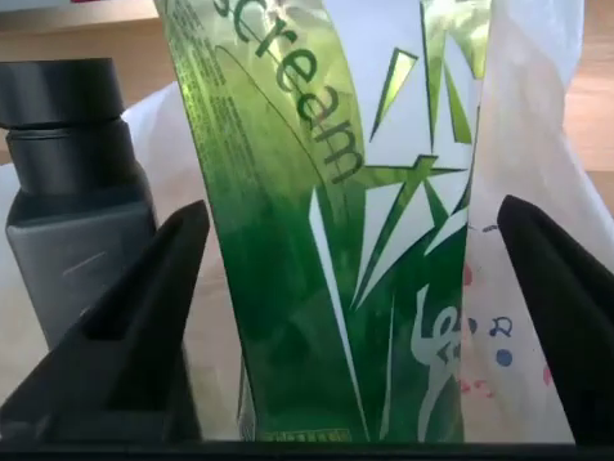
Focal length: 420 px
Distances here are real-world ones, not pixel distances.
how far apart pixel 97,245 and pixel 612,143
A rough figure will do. 427 millimeters
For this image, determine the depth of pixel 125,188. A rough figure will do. 123 millimeters
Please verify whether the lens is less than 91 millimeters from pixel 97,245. no
